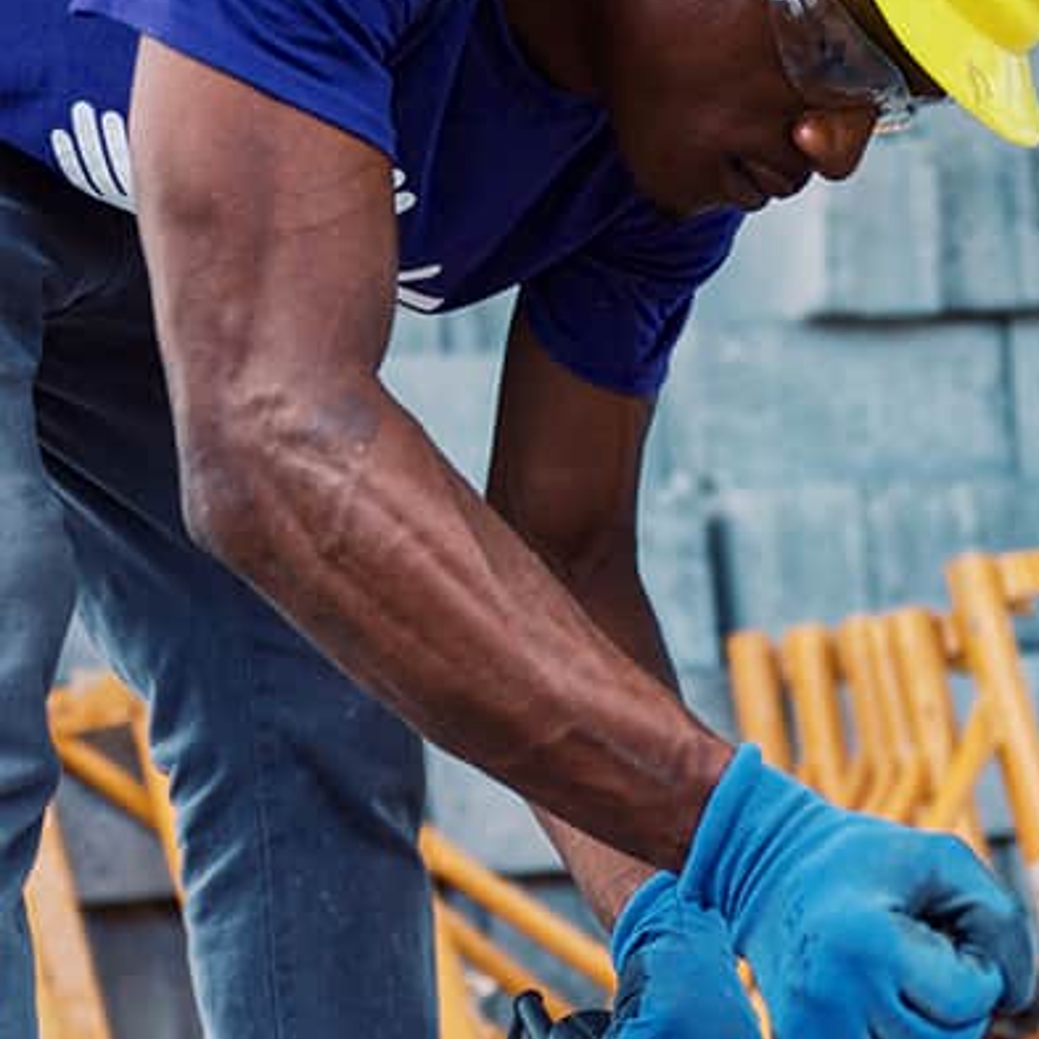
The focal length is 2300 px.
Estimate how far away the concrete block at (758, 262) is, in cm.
435.2
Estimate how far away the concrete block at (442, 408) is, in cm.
404.7
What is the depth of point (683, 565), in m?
4.098
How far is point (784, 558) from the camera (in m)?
4.211
